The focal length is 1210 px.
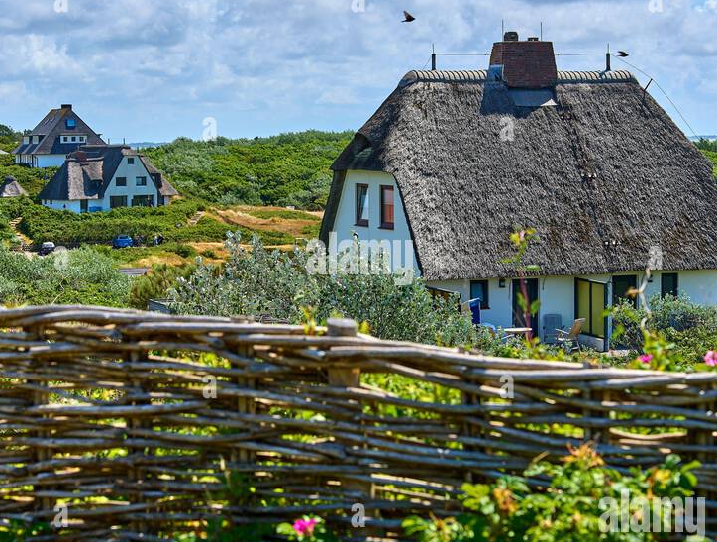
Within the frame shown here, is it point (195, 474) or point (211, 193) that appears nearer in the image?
point (195, 474)

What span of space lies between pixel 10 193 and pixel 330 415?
70.4 meters

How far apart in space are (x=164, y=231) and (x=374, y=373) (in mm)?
53722

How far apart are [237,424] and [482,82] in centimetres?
2424

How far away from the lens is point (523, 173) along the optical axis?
2605 cm

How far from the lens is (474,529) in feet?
11.0

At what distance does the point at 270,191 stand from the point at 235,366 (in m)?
62.4

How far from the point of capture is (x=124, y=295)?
81.7ft

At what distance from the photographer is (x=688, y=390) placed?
3.63 m

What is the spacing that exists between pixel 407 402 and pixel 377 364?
0.15m

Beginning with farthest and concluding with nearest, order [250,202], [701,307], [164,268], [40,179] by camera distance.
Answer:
[40,179] → [250,202] → [701,307] → [164,268]

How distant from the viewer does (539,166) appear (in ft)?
86.2

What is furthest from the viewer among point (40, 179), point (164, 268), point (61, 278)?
point (40, 179)

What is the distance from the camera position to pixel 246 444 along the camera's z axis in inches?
145

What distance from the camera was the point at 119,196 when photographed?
69660 mm

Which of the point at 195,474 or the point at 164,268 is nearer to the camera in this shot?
the point at 195,474

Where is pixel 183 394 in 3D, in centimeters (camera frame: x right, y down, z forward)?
(-55, 39, 380)

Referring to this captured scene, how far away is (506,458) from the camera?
142 inches

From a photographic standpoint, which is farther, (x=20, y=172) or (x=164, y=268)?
(x=20, y=172)

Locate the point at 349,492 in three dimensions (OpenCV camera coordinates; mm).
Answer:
(-29, 680, 3685)

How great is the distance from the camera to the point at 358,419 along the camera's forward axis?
144 inches

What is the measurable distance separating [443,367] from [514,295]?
71.2 feet

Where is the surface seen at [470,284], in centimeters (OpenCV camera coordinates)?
(232, 29, 2491)
